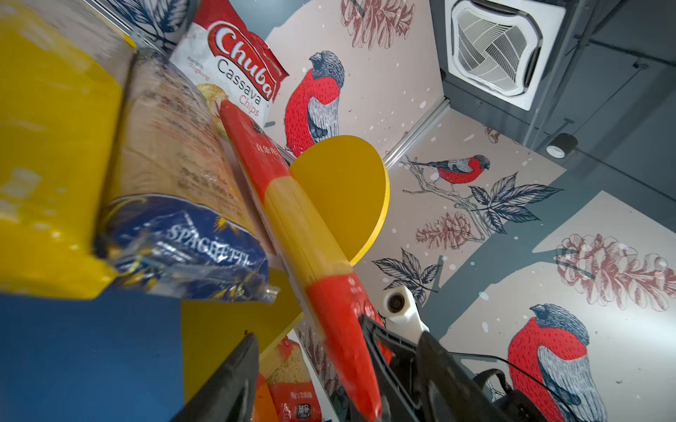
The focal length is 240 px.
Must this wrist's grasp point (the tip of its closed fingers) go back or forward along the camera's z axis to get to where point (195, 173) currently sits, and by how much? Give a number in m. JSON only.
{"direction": "forward", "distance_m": 0.036}

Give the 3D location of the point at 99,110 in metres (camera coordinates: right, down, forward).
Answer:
(-0.122, -0.046, 0.122)

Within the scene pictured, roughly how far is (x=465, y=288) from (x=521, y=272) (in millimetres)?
149

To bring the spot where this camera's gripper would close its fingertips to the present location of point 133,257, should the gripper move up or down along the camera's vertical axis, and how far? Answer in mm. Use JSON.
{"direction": "up", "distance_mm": 33}

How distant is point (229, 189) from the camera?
0.497 ft

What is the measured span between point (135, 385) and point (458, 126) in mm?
990

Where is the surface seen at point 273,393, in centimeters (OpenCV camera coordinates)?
(-14.5, 40.5, 54.8)

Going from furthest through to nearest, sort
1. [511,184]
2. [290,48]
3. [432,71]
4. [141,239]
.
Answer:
[432,71] > [511,184] > [290,48] > [141,239]

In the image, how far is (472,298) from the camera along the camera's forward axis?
68.5cm

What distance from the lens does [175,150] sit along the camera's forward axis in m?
0.133

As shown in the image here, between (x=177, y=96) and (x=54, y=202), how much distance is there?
0.155 m

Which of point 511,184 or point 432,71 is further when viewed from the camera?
point 432,71

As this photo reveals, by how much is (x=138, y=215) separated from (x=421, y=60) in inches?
32.57

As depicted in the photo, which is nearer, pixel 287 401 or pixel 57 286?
pixel 57 286

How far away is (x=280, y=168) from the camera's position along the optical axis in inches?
8.78

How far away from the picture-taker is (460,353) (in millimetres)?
664

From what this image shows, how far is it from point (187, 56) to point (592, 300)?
95.9cm

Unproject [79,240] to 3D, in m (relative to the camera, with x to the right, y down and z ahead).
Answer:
(-0.079, 0.010, 0.073)

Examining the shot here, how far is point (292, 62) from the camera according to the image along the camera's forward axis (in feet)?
1.667

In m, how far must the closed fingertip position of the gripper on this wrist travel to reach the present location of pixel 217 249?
0.066

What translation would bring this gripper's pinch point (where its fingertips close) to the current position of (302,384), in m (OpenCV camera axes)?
(-0.089, 0.386, 0.525)

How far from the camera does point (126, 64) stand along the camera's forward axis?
0.641 feet

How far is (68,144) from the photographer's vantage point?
9.3 cm

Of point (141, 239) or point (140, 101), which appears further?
point (140, 101)

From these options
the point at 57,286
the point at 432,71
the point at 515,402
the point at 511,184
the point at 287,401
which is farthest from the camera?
the point at 432,71

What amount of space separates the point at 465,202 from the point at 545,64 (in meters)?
1.839

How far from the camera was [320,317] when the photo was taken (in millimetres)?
161
